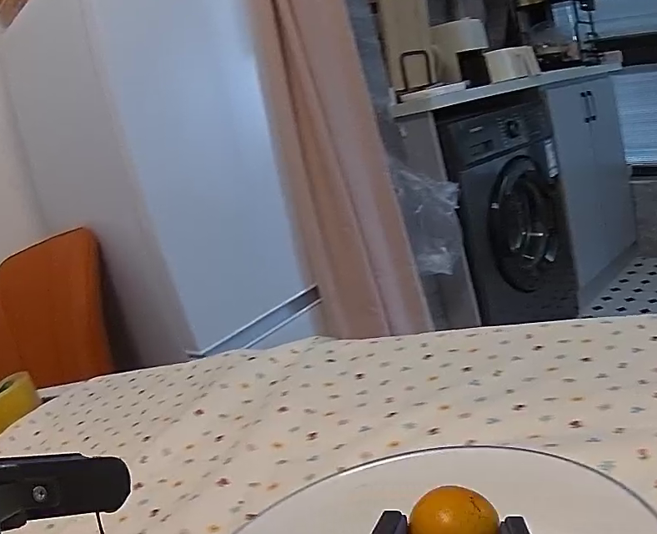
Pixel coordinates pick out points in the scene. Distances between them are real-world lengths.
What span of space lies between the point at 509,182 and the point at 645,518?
1727 mm

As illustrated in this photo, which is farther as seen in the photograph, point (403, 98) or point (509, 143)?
point (509, 143)

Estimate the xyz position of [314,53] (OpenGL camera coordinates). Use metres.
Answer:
(-0.044, 0.457, -1.284)

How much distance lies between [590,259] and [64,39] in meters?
1.942

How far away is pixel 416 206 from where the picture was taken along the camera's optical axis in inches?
60.91

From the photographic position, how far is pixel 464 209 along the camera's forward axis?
5.500 feet

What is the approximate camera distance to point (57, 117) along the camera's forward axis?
1.231 meters

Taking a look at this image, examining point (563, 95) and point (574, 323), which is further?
point (563, 95)

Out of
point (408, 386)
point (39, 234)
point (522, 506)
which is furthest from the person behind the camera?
point (39, 234)

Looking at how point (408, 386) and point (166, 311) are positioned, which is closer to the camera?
point (408, 386)

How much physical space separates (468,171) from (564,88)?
0.734m

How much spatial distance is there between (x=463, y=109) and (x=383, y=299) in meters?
0.661

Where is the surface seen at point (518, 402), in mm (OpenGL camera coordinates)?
(120, -85, -374)

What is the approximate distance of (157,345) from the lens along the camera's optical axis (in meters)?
1.226

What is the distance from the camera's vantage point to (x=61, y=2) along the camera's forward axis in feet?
3.546

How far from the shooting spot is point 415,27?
5.618 ft

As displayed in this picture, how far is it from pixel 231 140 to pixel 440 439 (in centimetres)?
96.5

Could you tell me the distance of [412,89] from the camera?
1739 mm

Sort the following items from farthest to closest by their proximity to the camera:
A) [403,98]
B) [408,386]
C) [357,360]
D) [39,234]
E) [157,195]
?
[403,98], [39,234], [157,195], [357,360], [408,386]

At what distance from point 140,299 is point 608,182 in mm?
1927

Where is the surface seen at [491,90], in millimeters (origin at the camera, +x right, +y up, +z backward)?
(461, 539, -1768)

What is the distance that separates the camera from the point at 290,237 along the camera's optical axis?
1.324 metres

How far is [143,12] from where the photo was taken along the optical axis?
108.3 centimetres
